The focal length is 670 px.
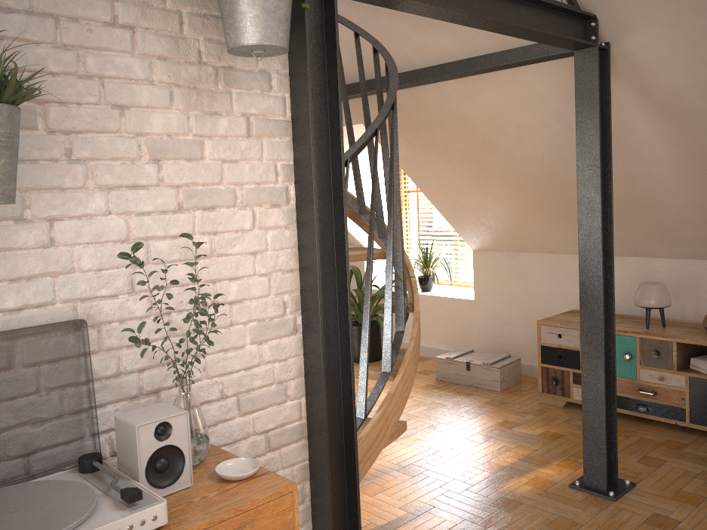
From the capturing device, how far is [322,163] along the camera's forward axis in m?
2.20

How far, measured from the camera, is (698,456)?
13.1 feet

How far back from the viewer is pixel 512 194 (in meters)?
5.05

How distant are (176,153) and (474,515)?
2486mm

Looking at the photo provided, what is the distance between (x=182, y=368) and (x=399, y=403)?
3.76ft

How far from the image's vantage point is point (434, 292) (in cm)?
679

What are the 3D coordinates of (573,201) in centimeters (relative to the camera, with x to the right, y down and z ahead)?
(159, -46, 478)

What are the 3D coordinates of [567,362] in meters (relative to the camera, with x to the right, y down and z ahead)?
(1.57, 0.71, 4.91)

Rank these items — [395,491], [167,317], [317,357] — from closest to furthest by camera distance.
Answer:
[167,317]
[317,357]
[395,491]

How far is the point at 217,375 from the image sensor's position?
2019 mm

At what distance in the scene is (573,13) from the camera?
3198 mm

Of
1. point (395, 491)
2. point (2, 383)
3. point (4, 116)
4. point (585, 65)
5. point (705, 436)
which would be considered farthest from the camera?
point (705, 436)

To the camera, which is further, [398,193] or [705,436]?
[705,436]

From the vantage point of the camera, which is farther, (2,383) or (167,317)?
(167,317)

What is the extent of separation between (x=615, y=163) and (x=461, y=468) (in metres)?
2.13

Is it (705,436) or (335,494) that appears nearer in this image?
(335,494)

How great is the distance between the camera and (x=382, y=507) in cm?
358

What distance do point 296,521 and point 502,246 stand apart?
4.49 m

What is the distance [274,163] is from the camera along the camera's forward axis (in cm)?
212

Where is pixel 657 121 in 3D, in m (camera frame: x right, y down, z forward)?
(1.73, -0.81, 3.74)

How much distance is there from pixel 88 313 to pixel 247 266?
0.50 m

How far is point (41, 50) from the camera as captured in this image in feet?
5.35

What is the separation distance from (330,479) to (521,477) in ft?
6.55
